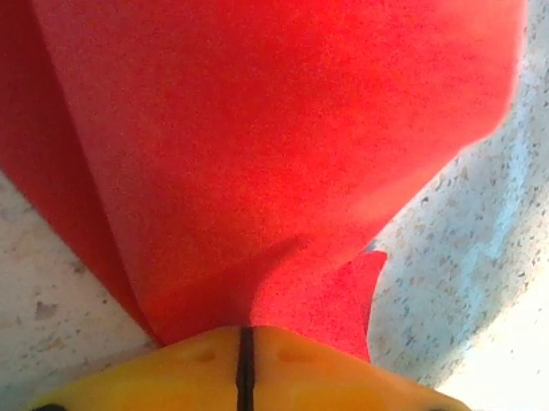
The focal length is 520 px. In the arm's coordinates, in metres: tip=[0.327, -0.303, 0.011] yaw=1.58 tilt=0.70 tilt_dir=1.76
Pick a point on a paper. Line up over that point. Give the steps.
Paper: pixel (252, 39)
Where the gripper would land: (238, 344)
Offset right in the picture ~ 0.001 m
Offset up in the picture ~ 0.055 m
Picture right, in the arm's axes = (cos(yaw), sin(yaw)) = (cos(1.58), sin(1.58)) = (-0.009, 1.000)
Picture up, in the arm's axes = (-sin(yaw), cos(yaw)) = (-1.000, -0.009)
Move = offset right * picture right + offset up * picture up = 0.001 * (-0.009, 1.000) + 0.055 * (-1.000, -0.009) = (-0.055, 0.001) m
New position = tip + move = (0.327, -0.303) + (-0.055, 0.001) = (0.272, -0.302) m
Length of the move = sqrt((-0.055)**2 + 0.001**2) = 0.055 m
Lined up already (within 0.02 m)? 0.055 >= 0.02, so no
